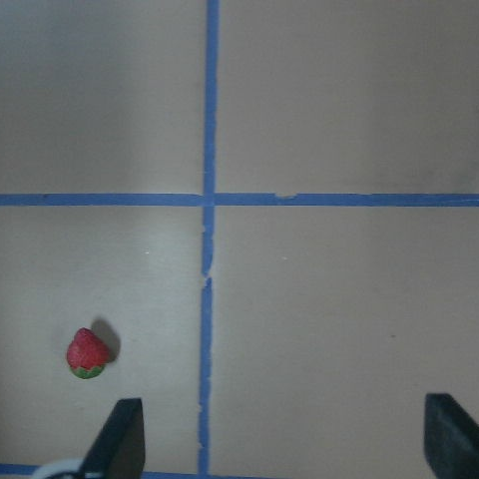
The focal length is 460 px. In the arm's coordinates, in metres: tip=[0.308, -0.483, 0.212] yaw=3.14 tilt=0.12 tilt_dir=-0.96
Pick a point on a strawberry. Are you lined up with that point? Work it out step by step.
Strawberry: at (88, 353)
Where the gripper would land: (282, 310)
Offset right in the image ≈ -0.157 m
Offset up in the image ≈ -0.031 m
Image right, in the arm's axes = (cos(yaw), sin(yaw)) = (cos(3.14), sin(3.14)) = (-1.000, 0.002)
Image up, in the arm's axes = (-sin(yaw), cos(yaw)) = (-0.002, -1.000)
Move = offset right × image right + offset up × image up = -0.157 × (-1.000, 0.002) + (-0.031) × (-0.002, -1.000) = (0.157, 0.031) m
Target = tip + move = (0.308, -0.483) + (0.157, 0.031) = (0.465, -0.452) m
Length of the move = √(0.157² + 0.031²) = 0.160 m
Lined up (within 0.02 m)? 0.160 ≥ 0.02, so no
